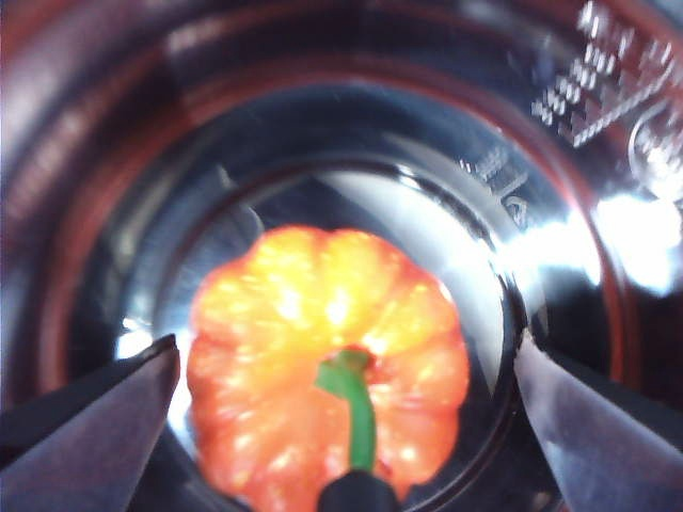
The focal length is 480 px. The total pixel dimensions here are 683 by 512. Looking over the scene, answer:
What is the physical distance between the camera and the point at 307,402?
0.101 metres

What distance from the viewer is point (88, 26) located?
109 millimetres

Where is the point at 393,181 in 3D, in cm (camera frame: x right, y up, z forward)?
(1.6, 2.7, 17.7)

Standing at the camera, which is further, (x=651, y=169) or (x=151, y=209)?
(x=151, y=209)

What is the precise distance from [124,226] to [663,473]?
0.483 ft

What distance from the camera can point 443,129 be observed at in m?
0.161

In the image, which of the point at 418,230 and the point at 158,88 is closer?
the point at 158,88

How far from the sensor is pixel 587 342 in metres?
0.153

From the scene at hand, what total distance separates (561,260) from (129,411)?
0.132m

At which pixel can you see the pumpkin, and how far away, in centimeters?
(329, 368), 10.1 centimeters

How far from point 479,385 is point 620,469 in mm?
76

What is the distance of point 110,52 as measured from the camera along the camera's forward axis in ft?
0.383

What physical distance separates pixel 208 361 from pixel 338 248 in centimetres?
3.8

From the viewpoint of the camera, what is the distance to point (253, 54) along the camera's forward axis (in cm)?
13.8

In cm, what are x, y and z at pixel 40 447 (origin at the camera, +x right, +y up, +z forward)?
(-4.1, -2.5, 6.3)

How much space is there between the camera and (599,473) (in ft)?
0.265

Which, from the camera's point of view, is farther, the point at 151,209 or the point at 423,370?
the point at 151,209

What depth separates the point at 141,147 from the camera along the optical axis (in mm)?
142
